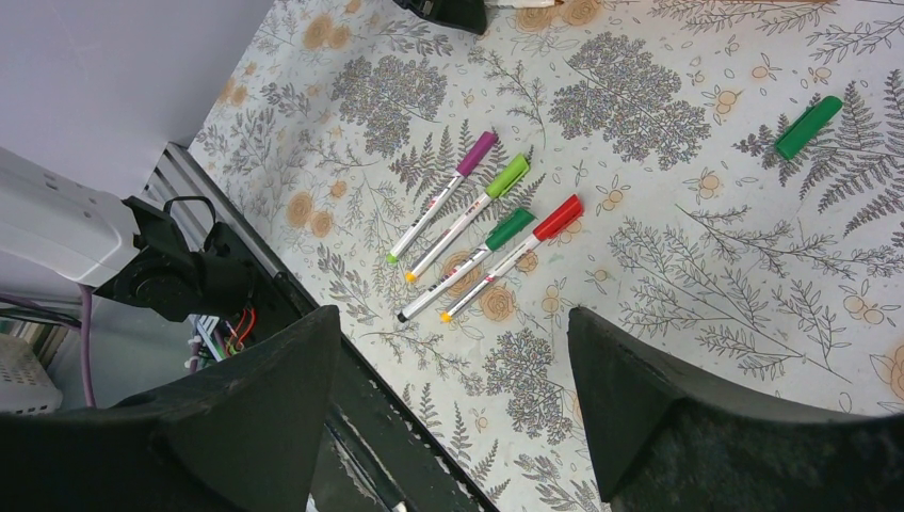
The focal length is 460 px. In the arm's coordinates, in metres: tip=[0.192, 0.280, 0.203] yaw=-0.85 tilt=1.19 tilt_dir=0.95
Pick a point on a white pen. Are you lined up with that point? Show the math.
White pen: pixel (475, 155)
Spot straight below the gripper: (598, 348)
Error right in the picture ≈ -0.088 m
Error up in the picture ≈ 0.162 m
Picture right, in the arm's axes = (cos(yaw), sin(yaw)) = (cos(-0.85), sin(-0.85)) = (0.660, -0.751)
Picture up, in the arm's axes = (-sin(yaw), cos(yaw)) = (0.751, 0.660)
Move = error right · picture right + error up · picture up = -0.088 · (0.660, -0.751) + 0.162 · (0.751, 0.660) = (0.064, 0.173) m
Goal = tip + move = (0.192, 0.280) + (0.064, 0.173) = (0.256, 0.453) m
Distance to move = √(0.064² + 0.173²) = 0.184 m
Lined up (within 0.02 m)? 0.184 ≥ 0.02, so no
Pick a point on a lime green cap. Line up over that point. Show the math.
Lime green cap: pixel (516, 170)
Spot straight below the gripper: (598, 348)
Error right in the picture ≈ -0.052 m
Error up in the picture ≈ 0.140 m
Picture right, in the arm's axes = (cos(yaw), sin(yaw)) = (cos(-0.85), sin(-0.85)) = (0.660, -0.751)
Picture up, in the arm's axes = (-sin(yaw), cos(yaw)) = (0.751, 0.660)
Move = error right · picture right + error up · picture up = -0.052 · (0.660, -0.751) + 0.140 · (0.751, 0.660) = (0.071, 0.131) m
Goal = tip + move = (0.192, 0.280) + (0.071, 0.131) = (0.263, 0.411) m
Distance to move = √(0.071² + 0.131²) = 0.149 m
Lined up before moving (within 0.02 m)? 0.149 ≥ 0.02, so no
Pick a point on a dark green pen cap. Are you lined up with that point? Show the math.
Dark green pen cap: pixel (808, 125)
Spot straight below the gripper: (598, 348)
Error right in the picture ≈ 0.137 m
Error up in the picture ≈ 0.129 m
Picture right, in the arm's axes = (cos(yaw), sin(yaw)) = (cos(-0.85), sin(-0.85)) = (0.660, -0.751)
Picture up, in the arm's axes = (-sin(yaw), cos(yaw)) = (0.751, 0.660)
Move = error right · picture right + error up · picture up = 0.137 · (0.660, -0.751) + 0.129 · (0.751, 0.660) = (0.187, -0.018) m
Goal = tip + move = (0.192, 0.280) + (0.187, -0.018) = (0.379, 0.262) m
Distance to move = √(0.187² + (-0.018)²) = 0.188 m
Lined up (within 0.02 m)? 0.188 ≥ 0.02, so no
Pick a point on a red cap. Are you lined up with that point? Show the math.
Red cap: pixel (566, 213)
Spot straight below the gripper: (598, 348)
Error right in the picture ≈ -0.014 m
Error up in the picture ≈ 0.096 m
Picture right, in the arm's axes = (cos(yaw), sin(yaw)) = (cos(-0.85), sin(-0.85)) = (0.660, -0.751)
Picture up, in the arm's axes = (-sin(yaw), cos(yaw)) = (0.751, 0.660)
Move = error right · picture right + error up · picture up = -0.014 · (0.660, -0.751) + 0.096 · (0.751, 0.660) = (0.063, 0.074) m
Goal = tip + move = (0.192, 0.280) + (0.063, 0.074) = (0.255, 0.354) m
Distance to move = √(0.063² + 0.074²) = 0.097 m
Lined up (within 0.02 m)? 0.097 ≥ 0.02, so no
